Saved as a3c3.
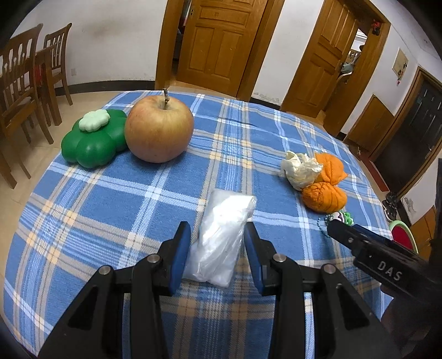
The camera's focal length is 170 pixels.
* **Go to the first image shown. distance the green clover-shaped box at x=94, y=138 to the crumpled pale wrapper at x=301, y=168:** 215 mm
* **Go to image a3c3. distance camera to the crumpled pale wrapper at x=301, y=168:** 161 mm
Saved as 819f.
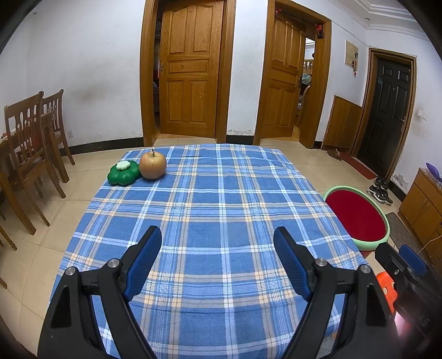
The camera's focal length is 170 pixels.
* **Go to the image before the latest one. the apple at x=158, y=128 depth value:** 129 mm
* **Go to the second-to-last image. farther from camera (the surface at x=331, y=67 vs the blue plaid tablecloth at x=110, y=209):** The surface at x=331, y=67
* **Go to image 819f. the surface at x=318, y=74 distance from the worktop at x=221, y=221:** 2450 mm
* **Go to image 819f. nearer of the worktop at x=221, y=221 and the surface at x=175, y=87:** The worktop at x=221, y=221
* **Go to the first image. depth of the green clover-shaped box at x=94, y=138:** 134 mm
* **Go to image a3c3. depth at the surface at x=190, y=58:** 1545 mm
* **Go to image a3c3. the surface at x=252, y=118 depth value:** 271 mm
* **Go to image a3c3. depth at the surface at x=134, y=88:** 1416 mm
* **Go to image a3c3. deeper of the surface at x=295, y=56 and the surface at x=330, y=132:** The surface at x=330, y=132
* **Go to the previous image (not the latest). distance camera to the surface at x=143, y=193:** 139 mm
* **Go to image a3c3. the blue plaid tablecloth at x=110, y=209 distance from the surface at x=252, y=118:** 249 mm
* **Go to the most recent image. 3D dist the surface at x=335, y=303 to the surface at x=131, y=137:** 2140 mm
